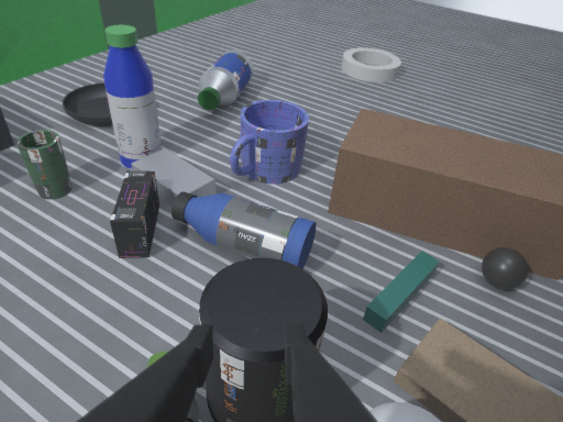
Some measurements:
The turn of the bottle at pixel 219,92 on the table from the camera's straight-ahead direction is 10°.
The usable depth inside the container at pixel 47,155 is 0.063 m.
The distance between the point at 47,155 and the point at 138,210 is 0.126 m.
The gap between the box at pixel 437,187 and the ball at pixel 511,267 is 0.008 m.
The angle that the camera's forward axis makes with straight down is 50°.
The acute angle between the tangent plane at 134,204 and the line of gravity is 90°.
